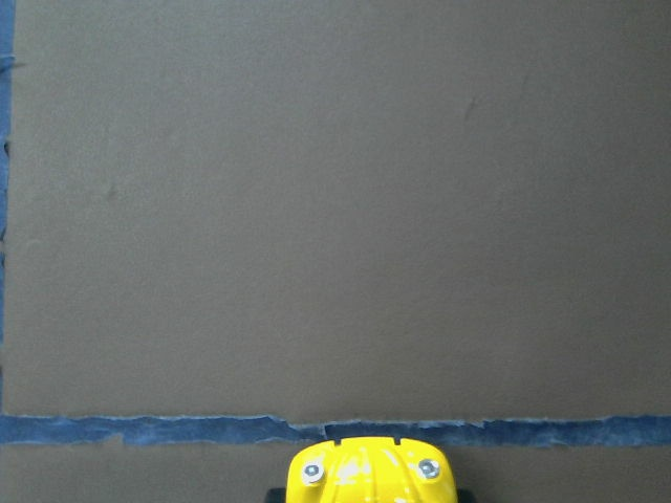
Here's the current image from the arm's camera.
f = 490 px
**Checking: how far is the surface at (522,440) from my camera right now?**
roughly 15.6 cm

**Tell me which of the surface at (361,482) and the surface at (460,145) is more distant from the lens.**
the surface at (460,145)

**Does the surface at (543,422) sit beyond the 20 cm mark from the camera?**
no

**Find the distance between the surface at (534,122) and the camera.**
roughly 16.5 cm

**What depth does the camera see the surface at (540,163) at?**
roughly 16.4 cm

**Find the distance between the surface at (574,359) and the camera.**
roughly 15.8 cm

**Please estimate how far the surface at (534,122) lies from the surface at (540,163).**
roughly 1.5 cm

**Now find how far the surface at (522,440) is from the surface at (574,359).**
roughly 3.1 cm

